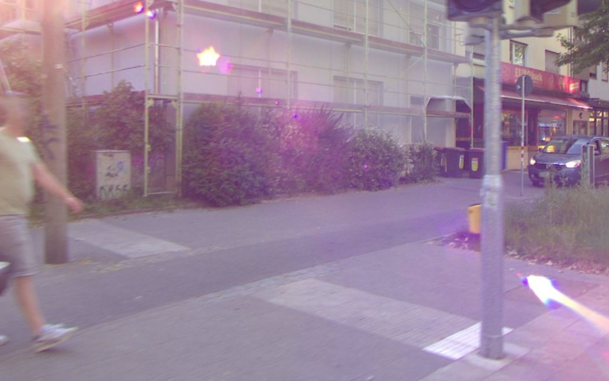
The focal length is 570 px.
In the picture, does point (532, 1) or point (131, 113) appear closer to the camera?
point (532, 1)

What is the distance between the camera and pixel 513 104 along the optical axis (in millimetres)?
25058

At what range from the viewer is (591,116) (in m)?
32.0

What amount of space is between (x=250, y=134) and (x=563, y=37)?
18.3 metres

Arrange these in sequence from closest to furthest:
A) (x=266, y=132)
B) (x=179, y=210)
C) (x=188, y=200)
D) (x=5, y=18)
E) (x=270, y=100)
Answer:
(x=179, y=210) < (x=188, y=200) < (x=266, y=132) < (x=270, y=100) < (x=5, y=18)

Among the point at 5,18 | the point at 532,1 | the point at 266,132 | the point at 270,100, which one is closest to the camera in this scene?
the point at 532,1

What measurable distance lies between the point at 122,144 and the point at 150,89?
1.25m

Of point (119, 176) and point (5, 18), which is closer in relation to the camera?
point (119, 176)

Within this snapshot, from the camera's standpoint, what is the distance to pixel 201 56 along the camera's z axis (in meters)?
13.5

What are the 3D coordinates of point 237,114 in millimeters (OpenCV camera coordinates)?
(-1455, -1603, 12424)

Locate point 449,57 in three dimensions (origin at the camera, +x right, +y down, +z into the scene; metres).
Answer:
(5.10, -4.48, 19.57)

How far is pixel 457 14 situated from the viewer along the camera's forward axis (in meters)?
3.72

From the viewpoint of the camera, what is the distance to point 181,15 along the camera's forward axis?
12818 mm

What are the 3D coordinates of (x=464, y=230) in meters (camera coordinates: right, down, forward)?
(2.47, 0.58, 8.80)

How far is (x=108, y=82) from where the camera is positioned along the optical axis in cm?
1500

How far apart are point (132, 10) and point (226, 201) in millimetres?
5066

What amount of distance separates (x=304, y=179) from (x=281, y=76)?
319 cm

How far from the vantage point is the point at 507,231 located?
7.99 meters

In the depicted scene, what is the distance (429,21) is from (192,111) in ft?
31.5

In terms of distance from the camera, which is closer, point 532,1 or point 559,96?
point 532,1

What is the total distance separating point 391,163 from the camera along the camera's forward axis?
638 inches

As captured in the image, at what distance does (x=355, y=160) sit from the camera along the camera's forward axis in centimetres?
1547

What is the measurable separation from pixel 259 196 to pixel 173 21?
4.34m
